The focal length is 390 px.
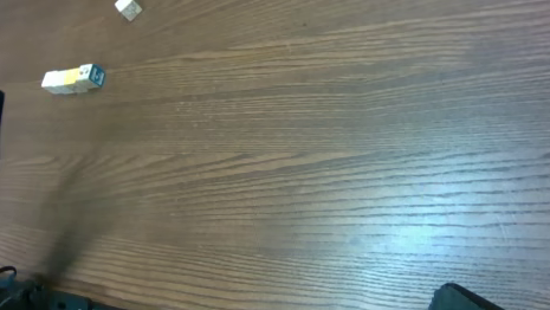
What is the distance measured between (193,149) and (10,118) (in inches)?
18.71

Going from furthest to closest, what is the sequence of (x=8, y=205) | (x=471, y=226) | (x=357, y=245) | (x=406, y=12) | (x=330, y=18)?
(x=8, y=205) > (x=330, y=18) > (x=406, y=12) > (x=357, y=245) > (x=471, y=226)

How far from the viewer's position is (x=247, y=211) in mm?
445

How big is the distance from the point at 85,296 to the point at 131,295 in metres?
0.082

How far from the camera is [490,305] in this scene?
83 mm

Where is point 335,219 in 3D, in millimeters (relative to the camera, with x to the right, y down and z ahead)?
(62, 67, 402)

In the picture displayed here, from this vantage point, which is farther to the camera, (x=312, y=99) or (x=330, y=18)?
(x=330, y=18)

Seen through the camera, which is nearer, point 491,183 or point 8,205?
point 491,183

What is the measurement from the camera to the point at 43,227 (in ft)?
1.891

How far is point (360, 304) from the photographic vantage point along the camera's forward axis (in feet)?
1.195

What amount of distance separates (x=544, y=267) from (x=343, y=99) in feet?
0.800

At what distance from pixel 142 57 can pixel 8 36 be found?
18.91 inches

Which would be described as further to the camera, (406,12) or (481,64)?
(406,12)

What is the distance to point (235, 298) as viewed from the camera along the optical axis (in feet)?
1.356

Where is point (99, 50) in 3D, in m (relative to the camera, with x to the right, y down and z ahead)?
(-0.319, -0.191, 0.680)

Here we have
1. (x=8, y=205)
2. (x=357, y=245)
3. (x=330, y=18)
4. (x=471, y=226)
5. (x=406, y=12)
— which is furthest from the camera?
(x=8, y=205)

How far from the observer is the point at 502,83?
386 millimetres

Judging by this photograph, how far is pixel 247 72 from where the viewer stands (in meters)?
0.520

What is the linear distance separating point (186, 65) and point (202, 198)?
0.216m

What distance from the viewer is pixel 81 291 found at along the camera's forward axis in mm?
501

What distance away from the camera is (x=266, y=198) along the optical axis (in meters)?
0.442

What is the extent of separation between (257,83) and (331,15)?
12.7 cm

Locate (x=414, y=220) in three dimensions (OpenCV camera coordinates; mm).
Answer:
(132, 63, 372)
